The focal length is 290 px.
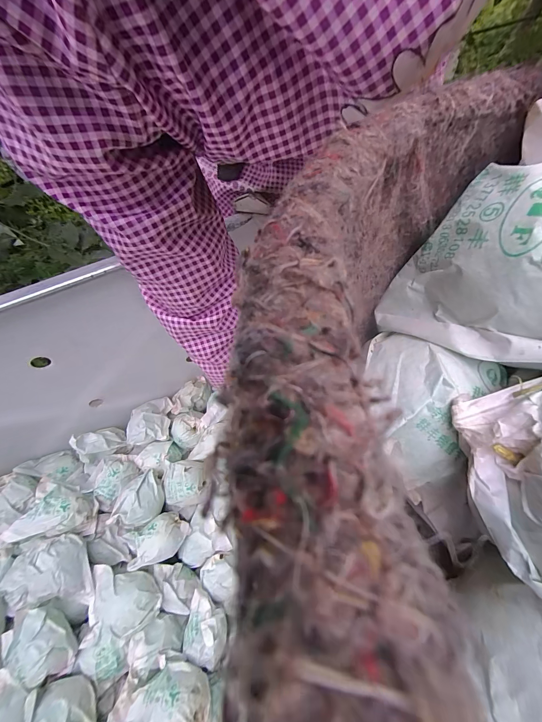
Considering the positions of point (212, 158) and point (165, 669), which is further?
point (165, 669)

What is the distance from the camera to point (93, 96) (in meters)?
0.159

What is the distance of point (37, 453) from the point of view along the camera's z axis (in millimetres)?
703

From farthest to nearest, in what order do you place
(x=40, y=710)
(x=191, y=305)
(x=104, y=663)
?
(x=104, y=663)
(x=40, y=710)
(x=191, y=305)

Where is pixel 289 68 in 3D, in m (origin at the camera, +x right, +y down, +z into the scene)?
(0.010, -0.168, 0.166)

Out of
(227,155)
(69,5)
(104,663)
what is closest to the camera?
(69,5)

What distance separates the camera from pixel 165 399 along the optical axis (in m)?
0.741

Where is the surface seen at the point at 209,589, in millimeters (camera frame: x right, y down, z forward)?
(-122, 451, 571)

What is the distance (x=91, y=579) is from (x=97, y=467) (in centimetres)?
21.3

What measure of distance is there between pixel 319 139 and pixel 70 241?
991mm

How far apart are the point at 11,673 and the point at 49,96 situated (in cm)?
77.9

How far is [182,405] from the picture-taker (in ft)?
2.279

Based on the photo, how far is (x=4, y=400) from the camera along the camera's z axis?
716 millimetres

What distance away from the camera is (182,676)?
471mm

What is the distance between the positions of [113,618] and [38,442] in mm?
438

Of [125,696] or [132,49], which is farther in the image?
[125,696]

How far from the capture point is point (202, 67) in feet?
0.500

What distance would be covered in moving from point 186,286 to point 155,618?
0.628 m

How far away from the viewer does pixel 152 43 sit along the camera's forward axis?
5.29 inches

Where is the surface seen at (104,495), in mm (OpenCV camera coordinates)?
(-359, 292, 626)

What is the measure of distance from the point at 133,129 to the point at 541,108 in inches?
8.19

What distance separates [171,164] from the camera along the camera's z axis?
21.1cm

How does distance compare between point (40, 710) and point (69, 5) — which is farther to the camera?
point (40, 710)
